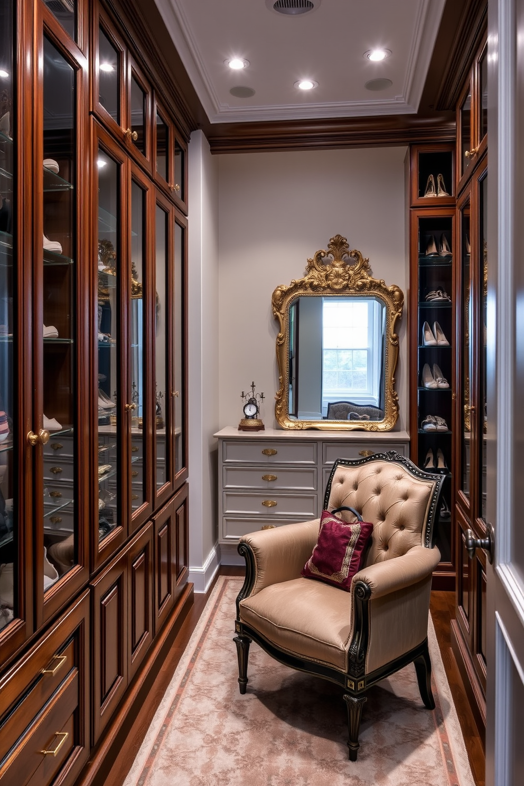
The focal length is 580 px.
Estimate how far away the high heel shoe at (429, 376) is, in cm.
369.3
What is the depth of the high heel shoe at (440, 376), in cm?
368.6
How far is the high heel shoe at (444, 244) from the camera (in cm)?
366.4
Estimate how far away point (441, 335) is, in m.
3.680
